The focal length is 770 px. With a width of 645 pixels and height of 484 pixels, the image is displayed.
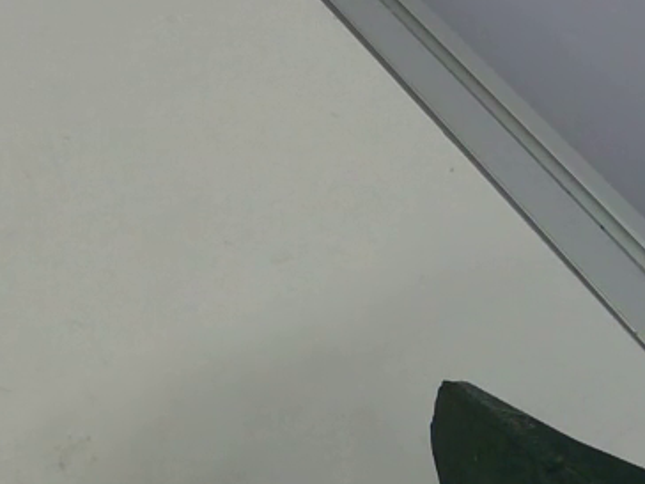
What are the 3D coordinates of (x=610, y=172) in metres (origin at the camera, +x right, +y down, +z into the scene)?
(0.124, -0.029, 0.356)

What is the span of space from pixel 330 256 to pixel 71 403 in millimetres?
104

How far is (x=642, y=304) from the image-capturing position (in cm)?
29.9

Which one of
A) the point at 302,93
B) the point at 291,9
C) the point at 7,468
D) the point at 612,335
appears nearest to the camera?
the point at 7,468

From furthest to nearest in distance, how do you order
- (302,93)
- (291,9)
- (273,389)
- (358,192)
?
1. (291,9)
2. (302,93)
3. (358,192)
4. (273,389)

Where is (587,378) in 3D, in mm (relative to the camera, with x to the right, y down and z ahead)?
(85, 45, 261)

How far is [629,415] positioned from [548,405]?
0.026m

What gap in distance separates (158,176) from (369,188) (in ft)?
0.266

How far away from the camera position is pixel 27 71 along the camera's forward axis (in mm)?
322

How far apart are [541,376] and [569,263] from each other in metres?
0.056

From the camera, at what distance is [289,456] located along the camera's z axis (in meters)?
0.233

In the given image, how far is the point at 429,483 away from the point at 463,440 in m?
0.106

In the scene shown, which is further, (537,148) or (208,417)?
(537,148)

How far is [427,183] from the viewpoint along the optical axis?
0.305 m

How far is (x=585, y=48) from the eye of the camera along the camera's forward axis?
0.347 meters

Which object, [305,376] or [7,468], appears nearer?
[7,468]

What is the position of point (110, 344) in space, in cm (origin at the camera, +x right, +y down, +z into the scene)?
(-7.1, 3.4, 24.9)

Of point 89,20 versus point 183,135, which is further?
point 89,20

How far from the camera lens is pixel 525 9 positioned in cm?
36.8

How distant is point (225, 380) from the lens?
0.246 metres

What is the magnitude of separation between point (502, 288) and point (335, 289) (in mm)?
59

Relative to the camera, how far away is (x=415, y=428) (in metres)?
0.243

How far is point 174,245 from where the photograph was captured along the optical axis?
27.6 cm
